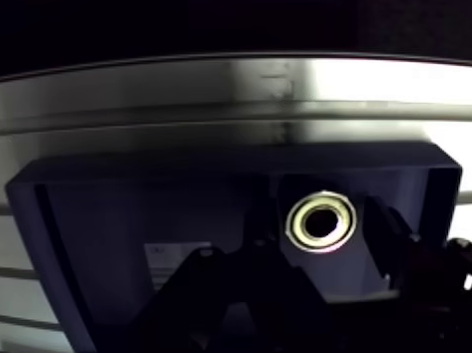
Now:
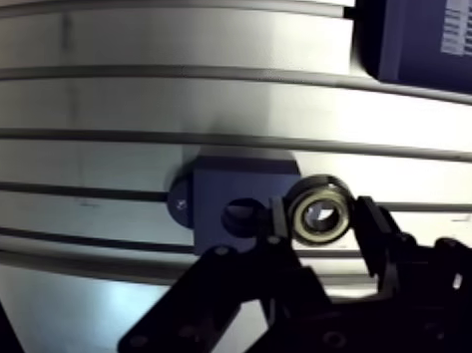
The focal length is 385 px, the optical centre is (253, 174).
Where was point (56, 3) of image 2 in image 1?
out of view
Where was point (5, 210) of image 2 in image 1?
out of view
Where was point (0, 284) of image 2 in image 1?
out of view
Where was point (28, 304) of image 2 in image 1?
out of view
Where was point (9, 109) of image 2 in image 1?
out of view
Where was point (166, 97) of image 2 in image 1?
out of view
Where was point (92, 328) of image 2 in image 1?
out of view
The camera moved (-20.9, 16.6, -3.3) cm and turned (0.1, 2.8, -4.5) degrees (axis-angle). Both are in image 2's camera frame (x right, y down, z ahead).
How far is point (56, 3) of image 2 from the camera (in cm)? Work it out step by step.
Same point in image 1: out of view, so can't triangulate
Depth ≈ 23.1 cm
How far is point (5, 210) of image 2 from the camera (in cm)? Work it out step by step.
Same point in image 1: out of view, so can't triangulate
Depth ≈ 29.9 cm
